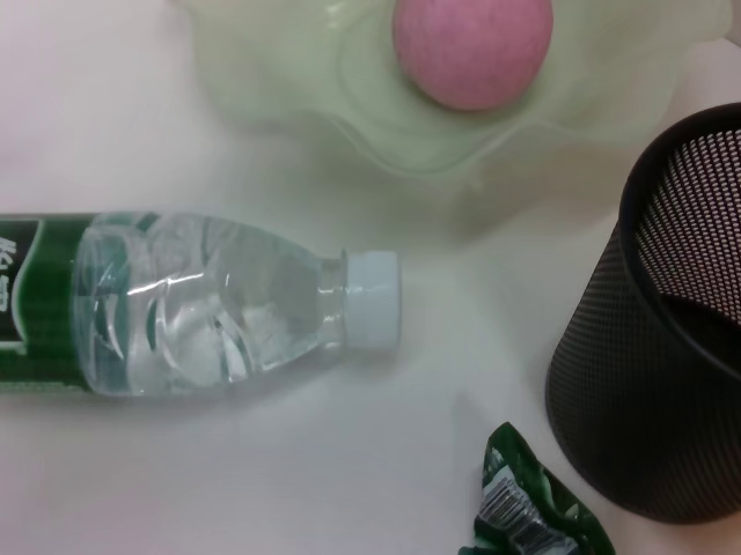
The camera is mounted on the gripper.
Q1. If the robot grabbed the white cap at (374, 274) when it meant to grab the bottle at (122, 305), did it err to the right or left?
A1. right

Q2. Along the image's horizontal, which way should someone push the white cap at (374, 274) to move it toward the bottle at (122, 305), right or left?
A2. left

